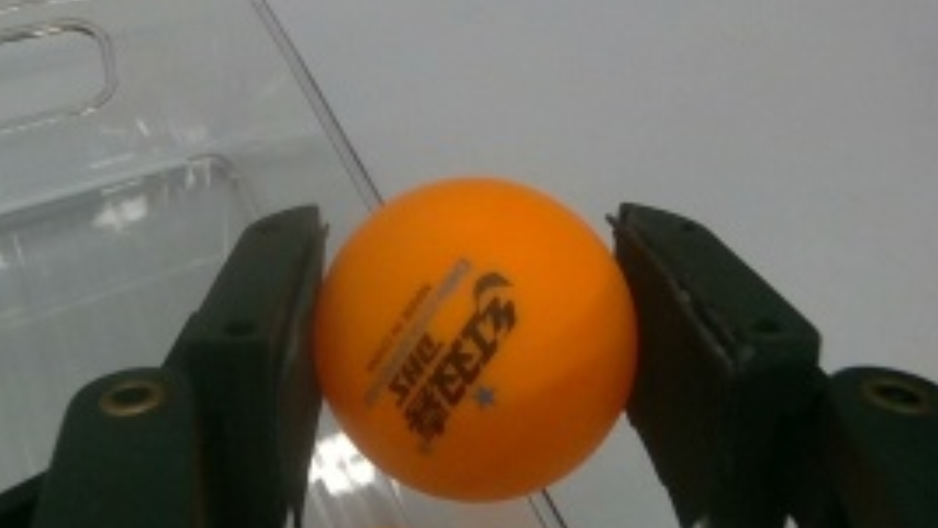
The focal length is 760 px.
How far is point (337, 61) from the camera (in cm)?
28.7
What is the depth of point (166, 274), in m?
0.226
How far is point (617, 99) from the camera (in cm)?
30.6
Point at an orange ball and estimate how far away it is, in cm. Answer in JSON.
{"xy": [474, 330], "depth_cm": 8.0}
